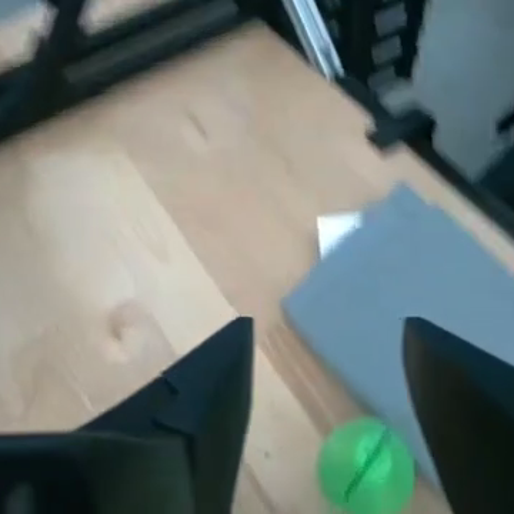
Query: What lateral offset separates the green fruit from the gripper's fingertips? Report lengths in mm.
Result: 24 millimeters right
Query: Teleop check — nudging the hand 40 millimeters forward, would it still be short of the green fruit?
Result: yes
Query: To center the gripper's aim on the green fruit, which vertical direction in the camera picture?
Result: down
